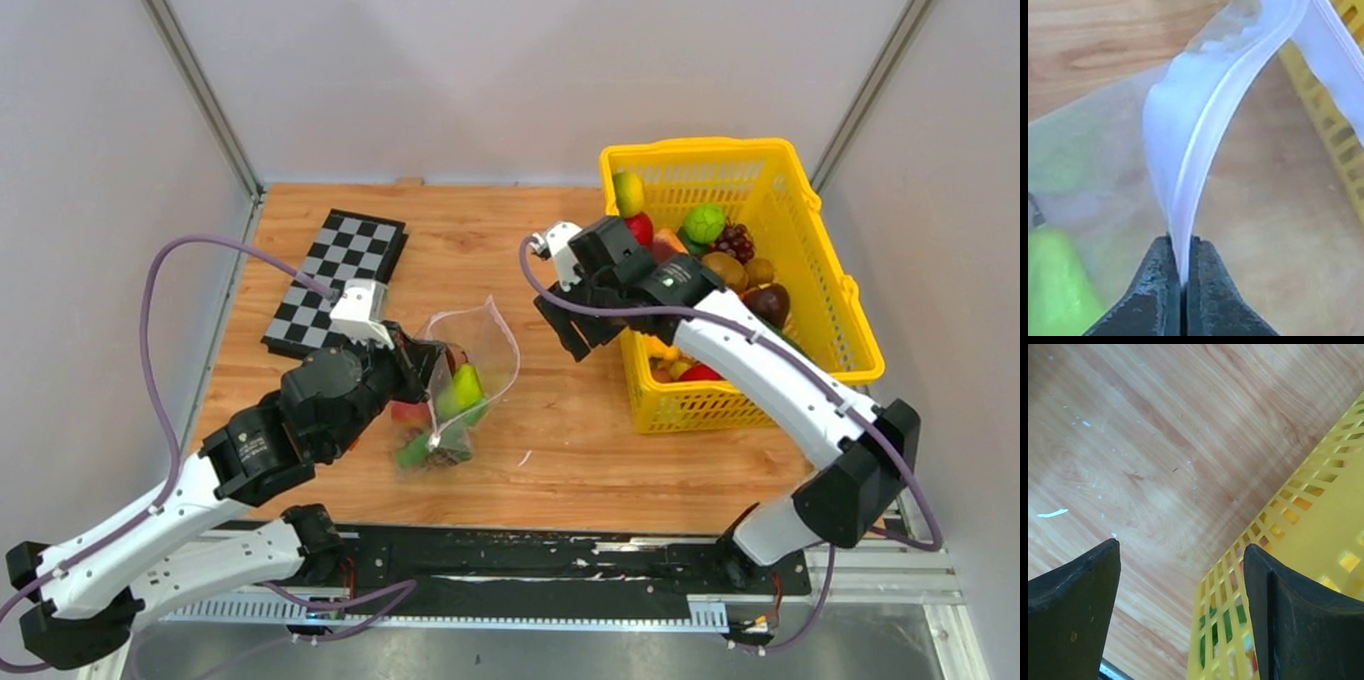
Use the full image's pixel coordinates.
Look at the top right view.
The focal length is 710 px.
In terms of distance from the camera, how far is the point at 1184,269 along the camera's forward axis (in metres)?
0.125

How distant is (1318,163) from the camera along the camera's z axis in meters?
0.539

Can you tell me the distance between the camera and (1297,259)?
497mm

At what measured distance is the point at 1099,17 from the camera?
1.684 ft

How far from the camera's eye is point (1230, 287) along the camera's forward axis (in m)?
0.116

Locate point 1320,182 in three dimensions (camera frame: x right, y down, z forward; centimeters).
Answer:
(9.3, 1.1, 53.4)

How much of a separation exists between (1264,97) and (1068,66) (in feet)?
0.499

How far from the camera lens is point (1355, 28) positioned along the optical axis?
46.4 cm

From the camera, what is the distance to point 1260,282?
0.478 meters

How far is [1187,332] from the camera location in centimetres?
10.0

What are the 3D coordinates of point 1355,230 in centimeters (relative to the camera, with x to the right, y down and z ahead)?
(11.8, 4.6, 52.8)

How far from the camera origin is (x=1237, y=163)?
50.9cm

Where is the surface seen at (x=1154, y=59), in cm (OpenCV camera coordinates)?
(-3.0, -7.9, 52.0)
